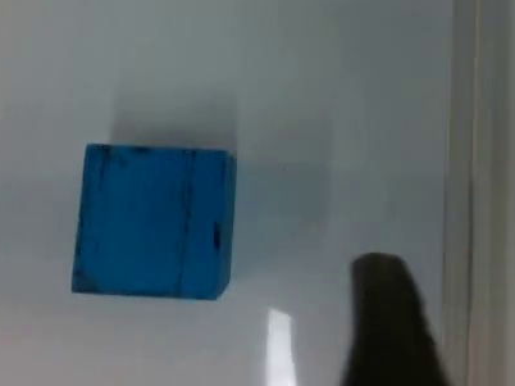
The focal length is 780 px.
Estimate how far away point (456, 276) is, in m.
0.298
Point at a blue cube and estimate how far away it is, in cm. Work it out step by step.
Pixel: (156, 219)
Endpoints: (150, 295), (157, 149)
Apparent size = √((157 - 150)² + (295 - 149)²) = 146 px
True size ≈ 4.7 cm
Distance = focal length · true size / apparent size = 780 · 4.7 / 146 = 25.1 cm
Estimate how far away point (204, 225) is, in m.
0.253
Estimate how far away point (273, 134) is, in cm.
30.8
